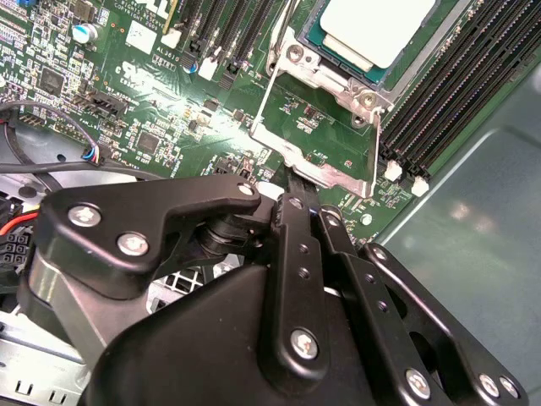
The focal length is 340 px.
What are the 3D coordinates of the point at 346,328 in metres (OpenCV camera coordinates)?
(0.019, 0.031, 0.082)

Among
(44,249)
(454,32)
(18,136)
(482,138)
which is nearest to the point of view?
(44,249)

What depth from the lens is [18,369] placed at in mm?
182

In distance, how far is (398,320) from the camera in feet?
0.271

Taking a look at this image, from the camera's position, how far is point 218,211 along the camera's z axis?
0.101m

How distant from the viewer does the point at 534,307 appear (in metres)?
0.234

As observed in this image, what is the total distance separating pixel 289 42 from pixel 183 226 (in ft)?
0.387

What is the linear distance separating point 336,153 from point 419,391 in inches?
6.03

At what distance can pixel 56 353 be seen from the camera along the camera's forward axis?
0.580ft

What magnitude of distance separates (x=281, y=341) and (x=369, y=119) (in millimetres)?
156

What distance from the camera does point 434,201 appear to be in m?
0.203

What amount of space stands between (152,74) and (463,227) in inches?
7.27

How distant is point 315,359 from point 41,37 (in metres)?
0.201

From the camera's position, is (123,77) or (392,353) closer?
(392,353)

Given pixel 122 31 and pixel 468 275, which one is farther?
pixel 468 275

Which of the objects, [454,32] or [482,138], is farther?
[482,138]

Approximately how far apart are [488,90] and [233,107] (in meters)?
0.139

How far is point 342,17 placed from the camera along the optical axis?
157 mm

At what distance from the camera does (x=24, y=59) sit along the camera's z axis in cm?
17.6

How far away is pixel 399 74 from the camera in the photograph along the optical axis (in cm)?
17.6

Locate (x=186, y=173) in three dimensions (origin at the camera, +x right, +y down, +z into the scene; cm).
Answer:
(-5.2, -1.7, 21.1)

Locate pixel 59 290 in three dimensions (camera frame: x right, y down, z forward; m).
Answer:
(-0.043, 0.018, 0.068)

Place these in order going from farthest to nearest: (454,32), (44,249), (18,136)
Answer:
1. (18,136)
2. (454,32)
3. (44,249)
